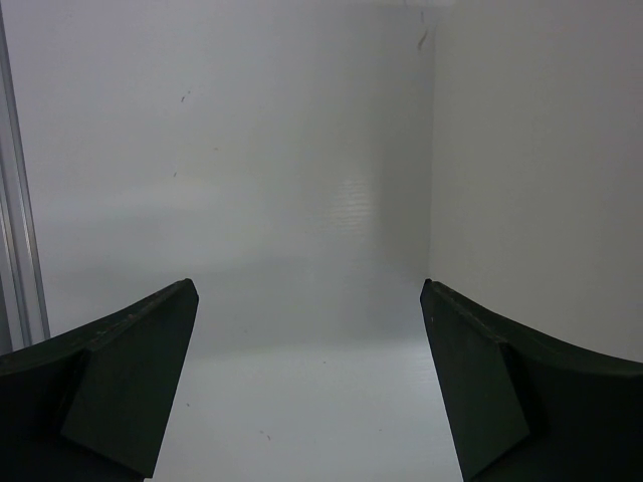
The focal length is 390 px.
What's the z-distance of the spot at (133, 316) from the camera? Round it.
11 centimetres
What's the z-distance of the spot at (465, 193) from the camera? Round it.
35 centimetres
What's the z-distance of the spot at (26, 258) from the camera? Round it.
33 centimetres
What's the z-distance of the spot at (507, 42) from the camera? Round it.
34 centimetres
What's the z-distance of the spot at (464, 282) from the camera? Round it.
36 centimetres
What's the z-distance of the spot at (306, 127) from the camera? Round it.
34 centimetres
